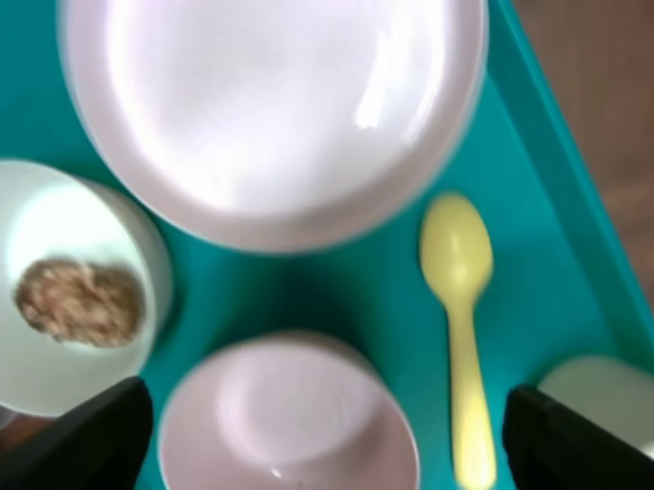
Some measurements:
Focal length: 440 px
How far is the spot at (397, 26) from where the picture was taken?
197 mm
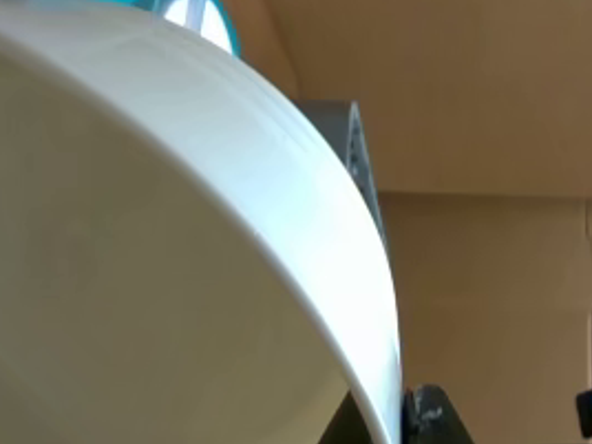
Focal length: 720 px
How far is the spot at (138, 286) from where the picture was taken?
148 mm
